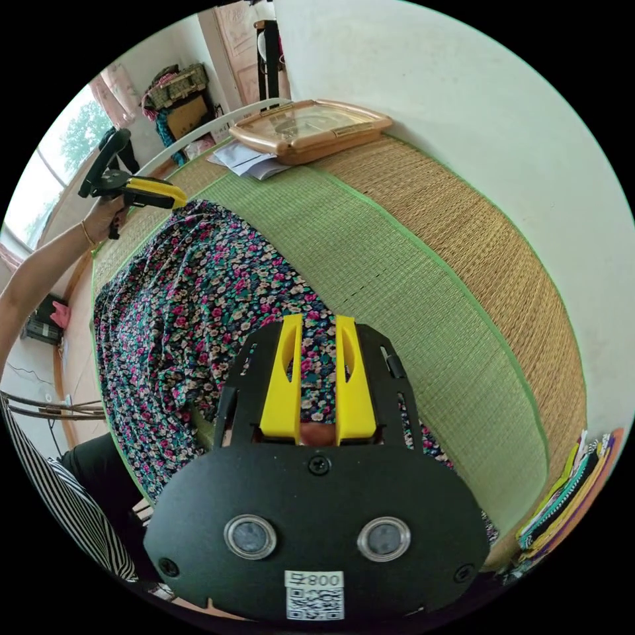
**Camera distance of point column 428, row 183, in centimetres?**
about 30 centimetres

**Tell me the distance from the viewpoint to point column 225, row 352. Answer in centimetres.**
about 24 centimetres

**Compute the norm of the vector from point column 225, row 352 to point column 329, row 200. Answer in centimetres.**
about 30 centimetres

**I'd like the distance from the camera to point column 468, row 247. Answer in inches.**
about 10 inches

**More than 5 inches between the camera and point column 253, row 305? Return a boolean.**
true

